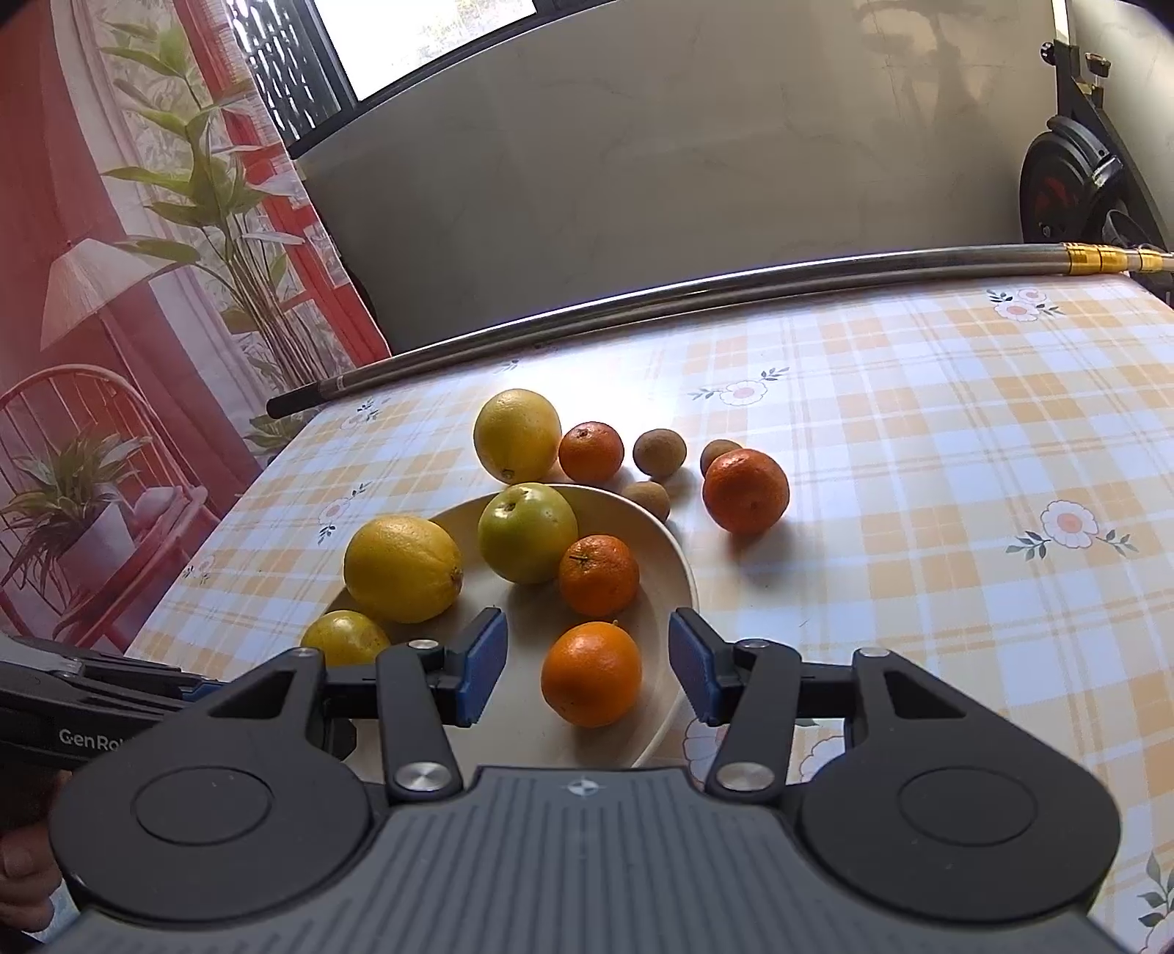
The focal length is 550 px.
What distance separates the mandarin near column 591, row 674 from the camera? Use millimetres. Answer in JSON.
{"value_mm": 177}

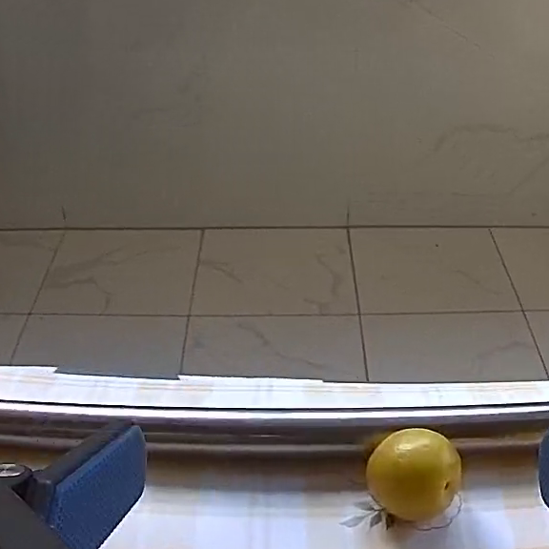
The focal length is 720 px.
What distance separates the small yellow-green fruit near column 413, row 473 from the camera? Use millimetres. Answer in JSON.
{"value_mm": 339}

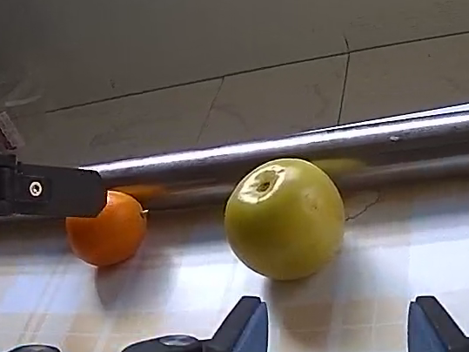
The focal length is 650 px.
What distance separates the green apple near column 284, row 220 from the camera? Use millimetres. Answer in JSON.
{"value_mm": 242}

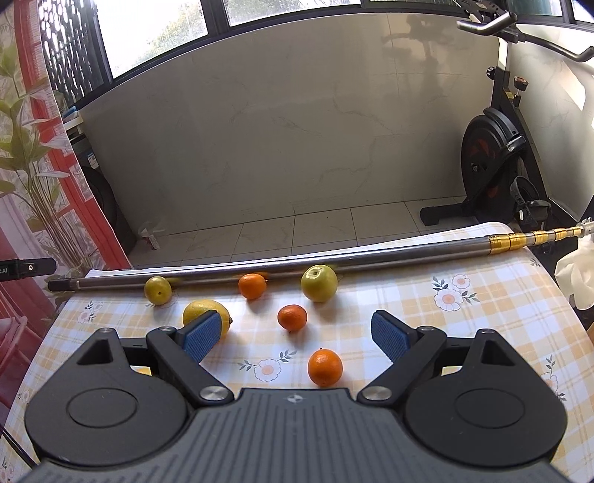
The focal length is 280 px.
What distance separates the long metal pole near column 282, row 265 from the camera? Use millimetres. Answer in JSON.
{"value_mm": 401}

